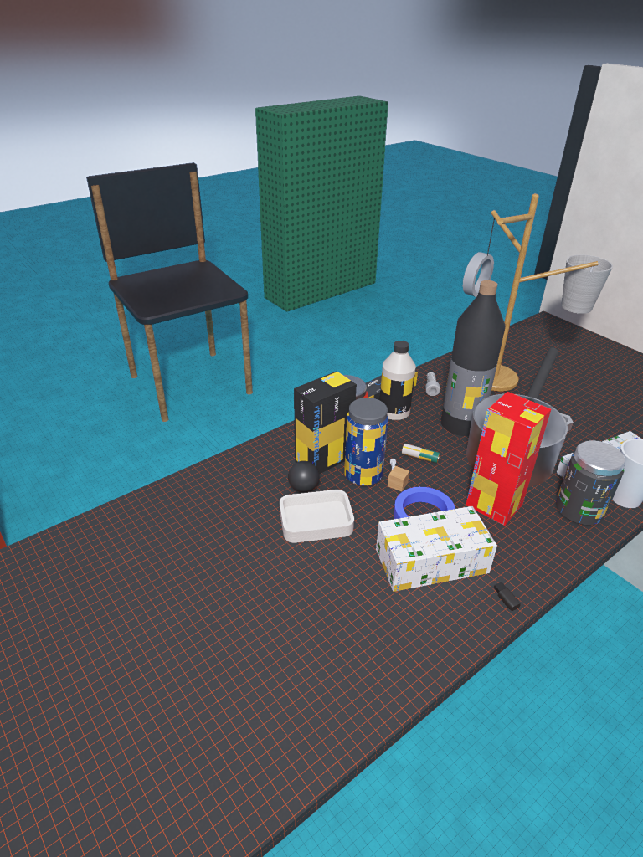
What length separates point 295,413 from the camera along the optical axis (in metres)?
1.07

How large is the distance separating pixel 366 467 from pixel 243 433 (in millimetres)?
1343

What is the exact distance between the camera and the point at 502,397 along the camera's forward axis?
0.96 meters

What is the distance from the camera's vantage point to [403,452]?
1.16 metres

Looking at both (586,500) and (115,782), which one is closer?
(115,782)

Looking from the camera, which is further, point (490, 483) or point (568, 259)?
point (568, 259)

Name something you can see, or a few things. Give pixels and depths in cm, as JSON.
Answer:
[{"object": "battery", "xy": [420, 453], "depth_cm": 114.8}, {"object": "cup", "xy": [583, 283], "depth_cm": 123.3}]

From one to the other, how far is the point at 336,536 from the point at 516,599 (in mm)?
295

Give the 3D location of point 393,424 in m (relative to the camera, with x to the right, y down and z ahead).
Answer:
(0.151, -0.008, 1.248)

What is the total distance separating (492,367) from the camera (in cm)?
113.4

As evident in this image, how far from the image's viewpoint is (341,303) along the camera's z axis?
3297mm

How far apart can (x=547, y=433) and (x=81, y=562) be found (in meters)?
0.87

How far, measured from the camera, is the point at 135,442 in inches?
90.48

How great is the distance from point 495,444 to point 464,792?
866 millimetres

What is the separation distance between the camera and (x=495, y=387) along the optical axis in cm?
134.7

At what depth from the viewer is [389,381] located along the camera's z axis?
1212 millimetres

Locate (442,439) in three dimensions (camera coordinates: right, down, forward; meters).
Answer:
(0.245, 0.023, 1.210)

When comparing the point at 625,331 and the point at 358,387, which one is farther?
the point at 625,331
